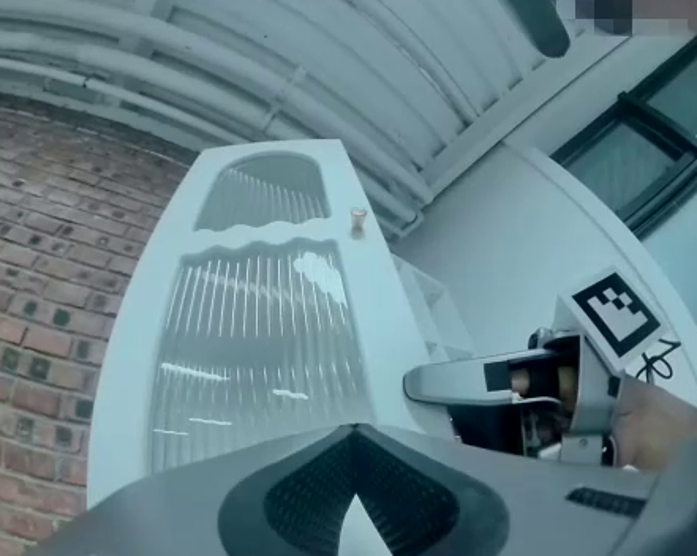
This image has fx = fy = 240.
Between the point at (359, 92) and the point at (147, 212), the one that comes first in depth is the point at (147, 212).
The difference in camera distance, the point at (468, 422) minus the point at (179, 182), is -628mm.
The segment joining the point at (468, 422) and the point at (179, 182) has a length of 1084mm.
